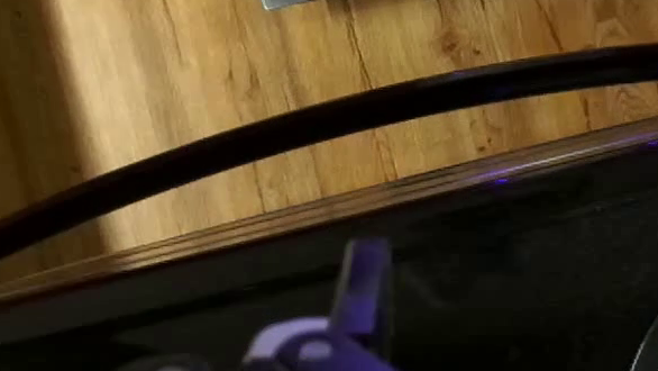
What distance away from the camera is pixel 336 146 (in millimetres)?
1341

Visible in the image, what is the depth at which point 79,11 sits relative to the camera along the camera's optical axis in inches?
54.74

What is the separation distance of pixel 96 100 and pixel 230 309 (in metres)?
1.04

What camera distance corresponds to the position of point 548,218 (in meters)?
0.40

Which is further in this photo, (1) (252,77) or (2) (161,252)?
(1) (252,77)

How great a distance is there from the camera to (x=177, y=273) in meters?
0.43

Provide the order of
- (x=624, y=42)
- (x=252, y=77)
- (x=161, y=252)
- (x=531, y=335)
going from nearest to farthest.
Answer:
(x=531, y=335)
(x=161, y=252)
(x=624, y=42)
(x=252, y=77)

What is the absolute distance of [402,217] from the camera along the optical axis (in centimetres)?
41.1

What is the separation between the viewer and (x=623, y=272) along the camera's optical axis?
1.303 ft

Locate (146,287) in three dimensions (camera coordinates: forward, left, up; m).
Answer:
(0.434, 0.090, -0.051)

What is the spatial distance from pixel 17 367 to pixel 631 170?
32.7 centimetres

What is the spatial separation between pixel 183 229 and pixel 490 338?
1025 mm

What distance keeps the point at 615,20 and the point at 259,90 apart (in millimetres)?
579

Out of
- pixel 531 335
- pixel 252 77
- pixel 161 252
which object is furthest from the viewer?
pixel 252 77

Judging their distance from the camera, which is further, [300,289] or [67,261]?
[67,261]

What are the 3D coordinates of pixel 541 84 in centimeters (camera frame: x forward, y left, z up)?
(46.9, -12.4, 5.9)

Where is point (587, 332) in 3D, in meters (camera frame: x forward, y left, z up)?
(0.401, -0.130, -0.074)

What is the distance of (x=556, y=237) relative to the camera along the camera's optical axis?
402 mm

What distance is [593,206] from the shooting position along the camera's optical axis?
398 mm

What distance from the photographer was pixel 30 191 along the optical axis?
1.42m

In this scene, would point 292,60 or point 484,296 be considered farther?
point 292,60

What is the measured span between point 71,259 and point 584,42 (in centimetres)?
89.6

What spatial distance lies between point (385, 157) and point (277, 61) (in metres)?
0.23
